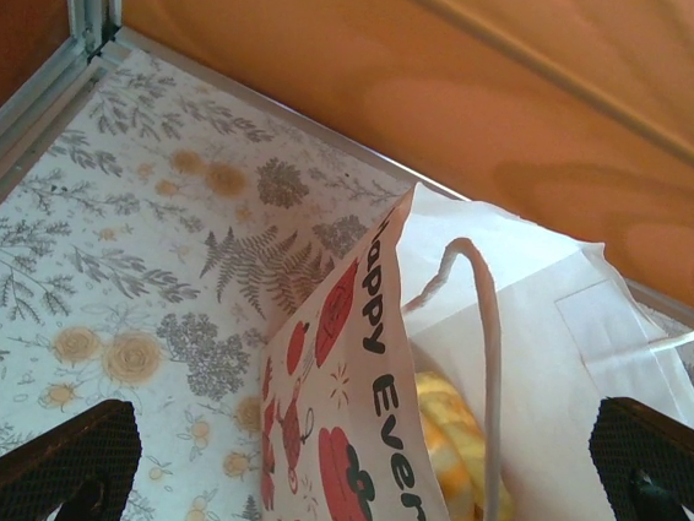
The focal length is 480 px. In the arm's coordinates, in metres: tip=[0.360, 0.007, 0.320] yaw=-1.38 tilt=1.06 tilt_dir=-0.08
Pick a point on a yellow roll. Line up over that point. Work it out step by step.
Yellow roll: at (451, 434)
Where the gripper would land: (176, 506)
Offset right in the image ≈ 0.145 m
Offset up in the image ≈ 0.038 m
Image right, in the arm's axes = (cos(yaw), sin(yaw)) = (cos(-1.38), sin(-1.38)) = (0.190, -0.982)
Image up, in the arm's axes = (-sin(yaw), cos(yaw)) = (0.982, 0.190)
Move = offset right * image right + offset up * image up = 0.145 * (0.190, -0.982) + 0.038 * (0.982, 0.190) = (0.065, -0.135) m
New position = tip + move = (0.360, 0.007) + (0.065, -0.135) = (0.425, -0.128) m
Length of the move = sqrt(0.065^2 + (-0.135)^2) = 0.150 m
Already lined up (within 0.02 m)? 0.150 >= 0.02, so no
